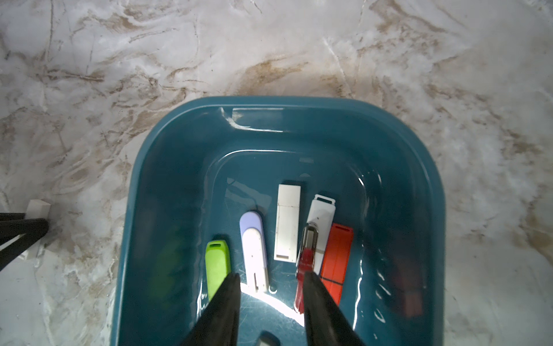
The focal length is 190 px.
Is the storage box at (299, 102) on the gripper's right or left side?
right
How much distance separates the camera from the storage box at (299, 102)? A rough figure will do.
~10 centimeters
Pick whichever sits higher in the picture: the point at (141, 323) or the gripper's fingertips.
the gripper's fingertips
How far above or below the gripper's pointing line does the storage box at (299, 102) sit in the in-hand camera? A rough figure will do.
up: 7 centimeters
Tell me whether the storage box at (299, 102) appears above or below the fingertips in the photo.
above
